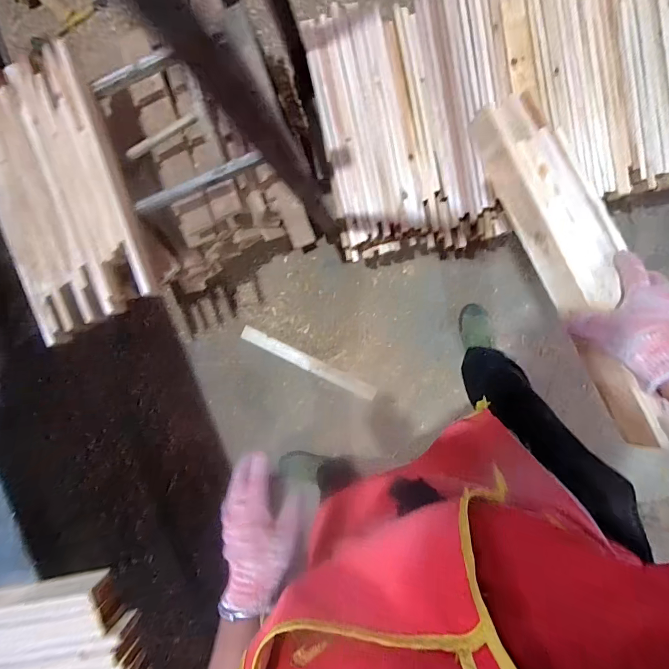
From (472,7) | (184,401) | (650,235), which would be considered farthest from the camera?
(184,401)

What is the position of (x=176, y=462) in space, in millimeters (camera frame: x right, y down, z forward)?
(-651, 529, 1505)

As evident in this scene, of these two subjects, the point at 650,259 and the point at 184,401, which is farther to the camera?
the point at 184,401

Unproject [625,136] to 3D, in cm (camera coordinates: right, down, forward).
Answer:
(68.4, -46.6, 85.8)

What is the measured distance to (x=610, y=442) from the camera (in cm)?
119.9

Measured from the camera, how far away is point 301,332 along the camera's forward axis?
1.295 metres

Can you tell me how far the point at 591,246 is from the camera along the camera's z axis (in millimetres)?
498

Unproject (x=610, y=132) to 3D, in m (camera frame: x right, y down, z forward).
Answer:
(0.651, -0.477, 0.863)

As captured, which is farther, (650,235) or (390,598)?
(650,235)

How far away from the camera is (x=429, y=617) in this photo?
0.228m

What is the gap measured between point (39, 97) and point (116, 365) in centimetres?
87.9

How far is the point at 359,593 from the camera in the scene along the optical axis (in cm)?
27.4

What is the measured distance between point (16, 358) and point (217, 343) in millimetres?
565

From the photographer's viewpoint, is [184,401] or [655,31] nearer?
[655,31]

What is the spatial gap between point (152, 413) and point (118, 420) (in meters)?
0.126

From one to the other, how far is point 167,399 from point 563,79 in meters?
1.621

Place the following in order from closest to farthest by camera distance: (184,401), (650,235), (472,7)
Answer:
(472,7) → (650,235) → (184,401)

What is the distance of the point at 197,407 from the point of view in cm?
159.0

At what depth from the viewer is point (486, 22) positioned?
0.820 meters

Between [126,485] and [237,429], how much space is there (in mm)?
546

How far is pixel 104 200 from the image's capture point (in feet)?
2.351

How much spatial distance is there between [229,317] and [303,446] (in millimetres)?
547

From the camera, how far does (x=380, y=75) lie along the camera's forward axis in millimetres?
859
